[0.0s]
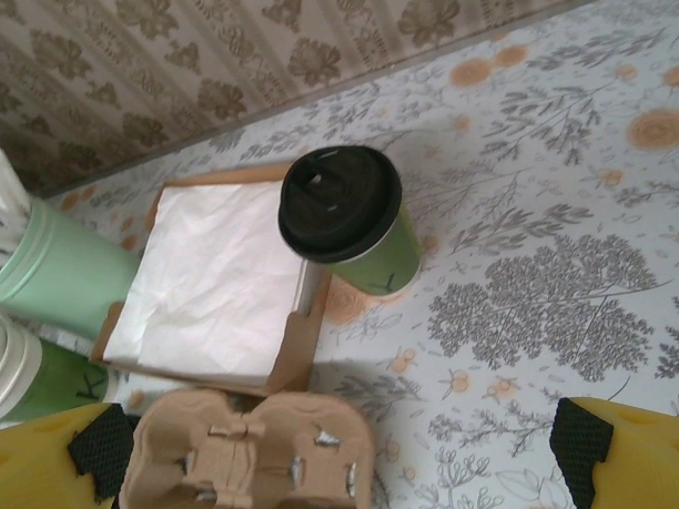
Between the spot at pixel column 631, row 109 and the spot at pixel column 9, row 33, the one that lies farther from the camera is the spot at pixel column 9, row 33.
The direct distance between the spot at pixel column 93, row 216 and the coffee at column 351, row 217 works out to 51.6 cm.
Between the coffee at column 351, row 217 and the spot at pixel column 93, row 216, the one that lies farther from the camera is the spot at pixel column 93, row 216.
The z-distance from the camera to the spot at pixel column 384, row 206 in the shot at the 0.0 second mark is 27.0 cm.
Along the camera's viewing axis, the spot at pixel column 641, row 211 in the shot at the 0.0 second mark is 31.2 cm out.
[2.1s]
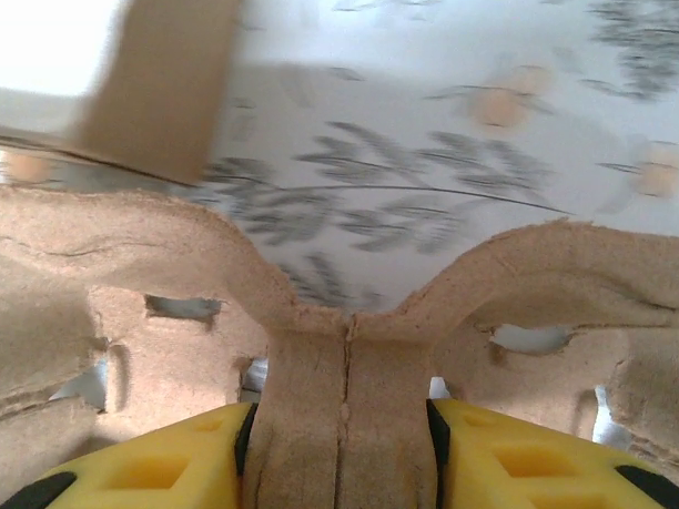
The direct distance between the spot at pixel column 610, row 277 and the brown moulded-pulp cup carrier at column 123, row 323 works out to 9.8 cm.
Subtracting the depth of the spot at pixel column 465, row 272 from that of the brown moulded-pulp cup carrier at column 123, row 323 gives 2.8 cm.
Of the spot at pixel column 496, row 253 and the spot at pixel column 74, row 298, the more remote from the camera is the spot at pixel column 74, row 298.
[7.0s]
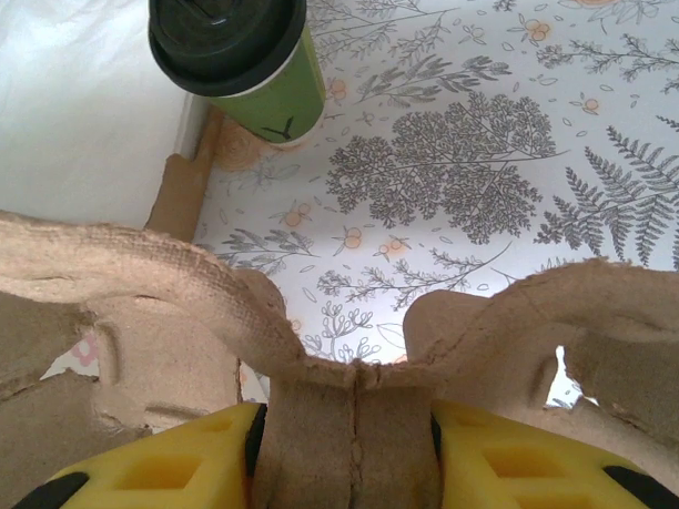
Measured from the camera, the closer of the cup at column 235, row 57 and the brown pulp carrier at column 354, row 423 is the brown pulp carrier.
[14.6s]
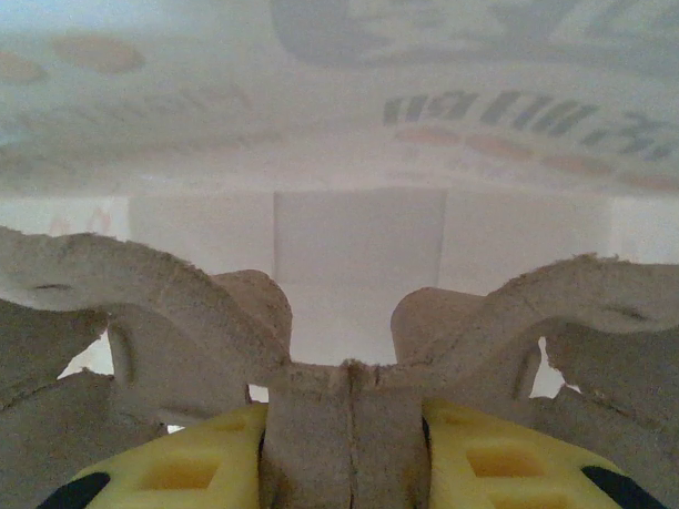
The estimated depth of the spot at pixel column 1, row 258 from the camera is 7.0 cm.
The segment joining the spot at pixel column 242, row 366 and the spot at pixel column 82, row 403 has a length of 6.4 cm.
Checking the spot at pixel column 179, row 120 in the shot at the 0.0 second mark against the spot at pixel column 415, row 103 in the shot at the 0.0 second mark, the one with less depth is the spot at pixel column 415, row 103 in the shot at the 0.0 second mark.
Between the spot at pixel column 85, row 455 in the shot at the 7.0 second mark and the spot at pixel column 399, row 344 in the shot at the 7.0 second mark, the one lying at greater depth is the spot at pixel column 399, row 344 in the shot at the 7.0 second mark.
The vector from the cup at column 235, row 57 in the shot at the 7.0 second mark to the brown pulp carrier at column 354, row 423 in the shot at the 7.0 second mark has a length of 19.5 cm.
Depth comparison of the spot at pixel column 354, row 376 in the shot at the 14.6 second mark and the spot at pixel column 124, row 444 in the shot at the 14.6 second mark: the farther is the spot at pixel column 124, row 444 in the shot at the 14.6 second mark.
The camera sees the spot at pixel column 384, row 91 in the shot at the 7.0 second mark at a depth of 32.0 cm.
